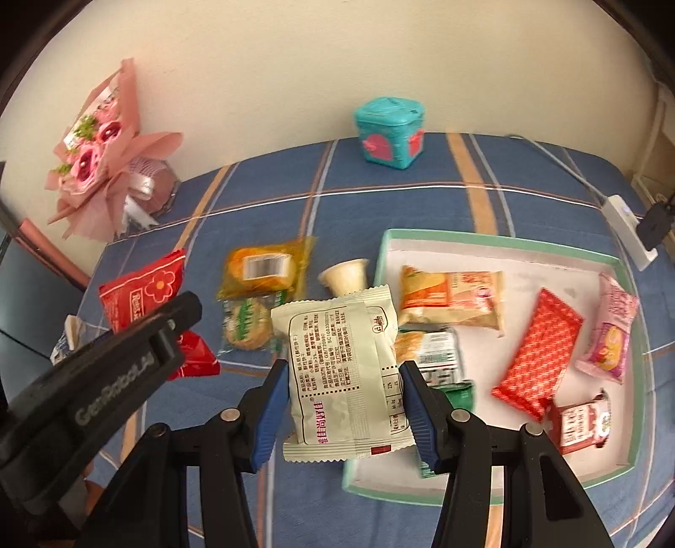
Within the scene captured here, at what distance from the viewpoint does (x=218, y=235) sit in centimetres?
33.9

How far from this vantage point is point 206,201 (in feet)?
1.306

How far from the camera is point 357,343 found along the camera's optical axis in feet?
0.365

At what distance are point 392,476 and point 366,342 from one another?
140mm

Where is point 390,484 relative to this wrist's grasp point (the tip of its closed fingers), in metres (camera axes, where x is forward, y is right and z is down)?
(0.036, 0.038, 0.113)

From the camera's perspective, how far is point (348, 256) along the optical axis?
0.268 meters

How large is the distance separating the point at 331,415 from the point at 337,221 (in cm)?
23.5

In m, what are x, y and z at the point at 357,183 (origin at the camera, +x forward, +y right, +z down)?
(0.320, 0.021, -0.150)

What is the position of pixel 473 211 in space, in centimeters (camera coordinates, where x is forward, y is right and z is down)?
(25.8, 15.1, -9.7)

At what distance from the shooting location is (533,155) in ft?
0.945

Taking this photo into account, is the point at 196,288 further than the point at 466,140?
No

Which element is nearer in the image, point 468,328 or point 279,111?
point 468,328

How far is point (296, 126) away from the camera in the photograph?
14.75 inches

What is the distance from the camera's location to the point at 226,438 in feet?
0.211

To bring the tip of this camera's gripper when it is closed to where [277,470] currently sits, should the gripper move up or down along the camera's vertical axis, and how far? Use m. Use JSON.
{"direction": "down", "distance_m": 0.118}

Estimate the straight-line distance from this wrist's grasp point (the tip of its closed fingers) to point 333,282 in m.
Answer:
0.111

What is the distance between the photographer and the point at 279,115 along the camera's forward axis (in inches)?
13.98

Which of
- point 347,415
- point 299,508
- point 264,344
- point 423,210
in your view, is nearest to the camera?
point 347,415

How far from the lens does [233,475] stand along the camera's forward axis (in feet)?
0.165

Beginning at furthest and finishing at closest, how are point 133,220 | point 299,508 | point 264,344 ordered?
point 133,220
point 264,344
point 299,508

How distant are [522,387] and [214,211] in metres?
0.462

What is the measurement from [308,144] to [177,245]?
0.937ft

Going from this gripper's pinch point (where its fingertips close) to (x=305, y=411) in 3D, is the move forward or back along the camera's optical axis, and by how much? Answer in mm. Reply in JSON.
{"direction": "back", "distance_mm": 25}

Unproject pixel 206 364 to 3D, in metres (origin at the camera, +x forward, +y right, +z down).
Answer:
(0.139, -0.083, 0.041)

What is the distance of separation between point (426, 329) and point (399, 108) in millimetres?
272

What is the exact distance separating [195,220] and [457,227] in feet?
1.300

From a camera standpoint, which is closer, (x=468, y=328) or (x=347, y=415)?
(x=347, y=415)
